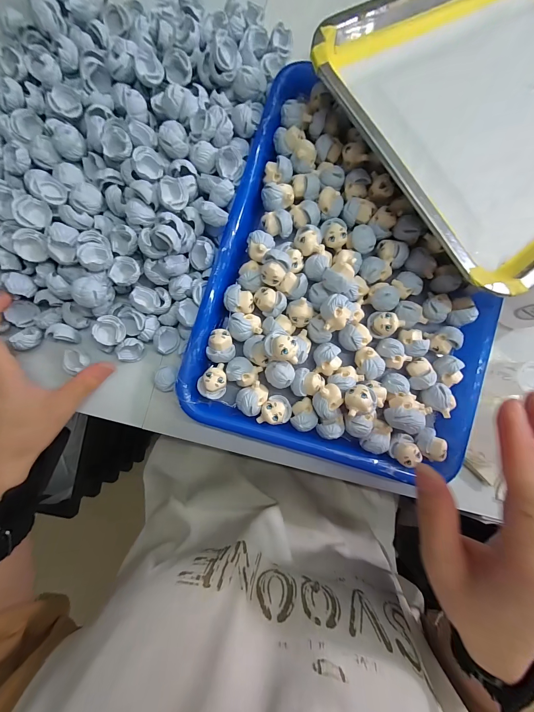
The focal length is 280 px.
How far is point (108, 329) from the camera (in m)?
0.231
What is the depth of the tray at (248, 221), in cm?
24.6
